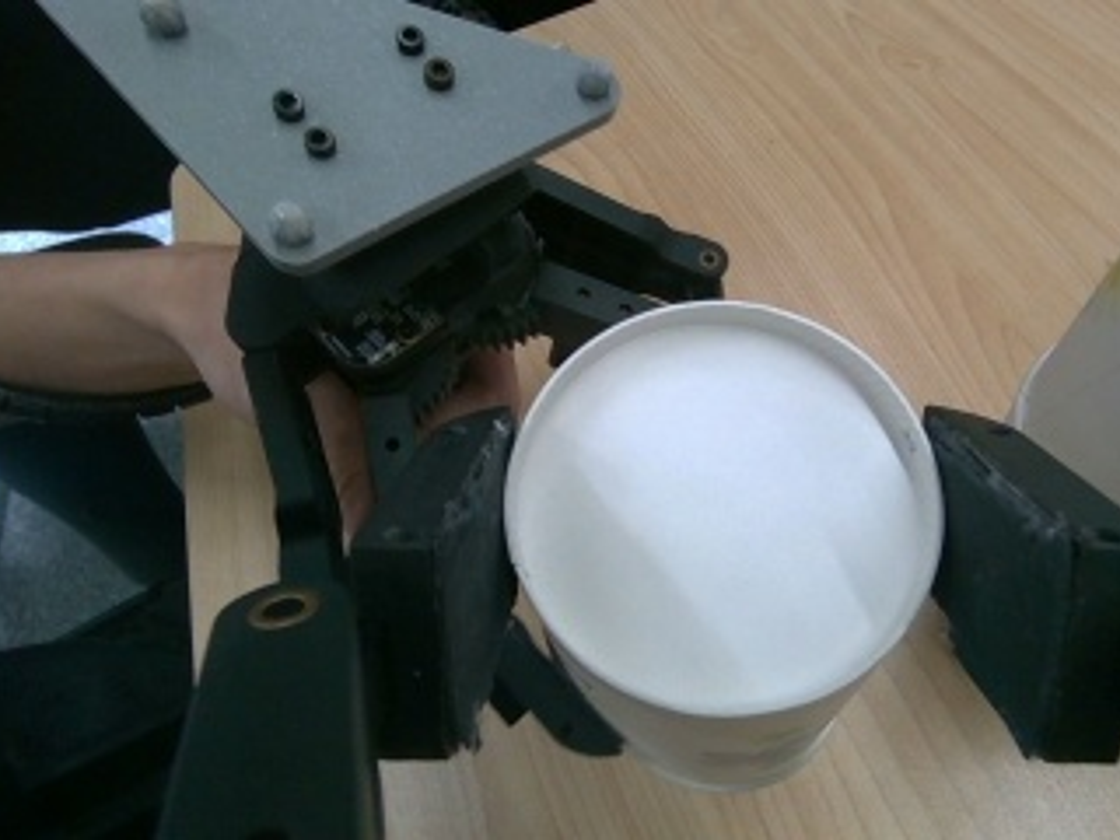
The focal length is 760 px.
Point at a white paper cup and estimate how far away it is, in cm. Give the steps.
Pixel: (726, 530)
Edge pixels: (542, 397), (879, 653)
Span in the image = √((879 − 542)² + (653 − 397)²) = 423 px
Real span ≈ 4.8 cm
Depth = focal length × real span ÷ span in the image = 760 × 4.8 ÷ 423 = 8.6 cm
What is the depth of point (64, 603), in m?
1.00
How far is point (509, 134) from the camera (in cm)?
12.7
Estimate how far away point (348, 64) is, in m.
0.12
